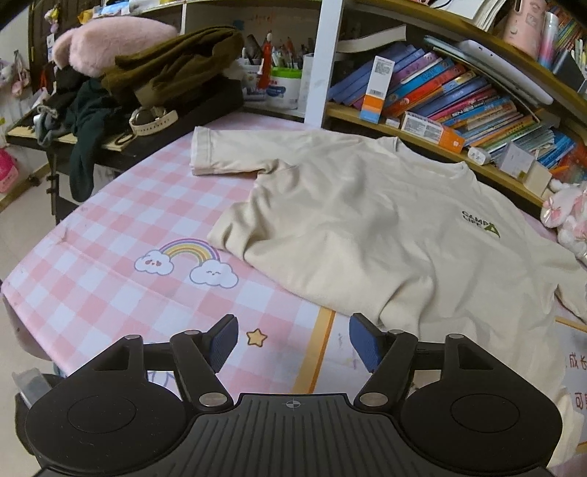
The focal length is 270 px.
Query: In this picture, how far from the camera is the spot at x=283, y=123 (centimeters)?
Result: 54.2 centimeters
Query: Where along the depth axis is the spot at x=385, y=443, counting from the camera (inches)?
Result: 1.8 inches
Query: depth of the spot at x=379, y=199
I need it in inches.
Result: 14.4 inches
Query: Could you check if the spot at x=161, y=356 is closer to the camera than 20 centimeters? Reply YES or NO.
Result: YES
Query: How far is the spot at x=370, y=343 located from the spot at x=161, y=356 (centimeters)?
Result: 8.3 centimeters
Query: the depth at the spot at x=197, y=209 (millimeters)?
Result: 305 millimeters
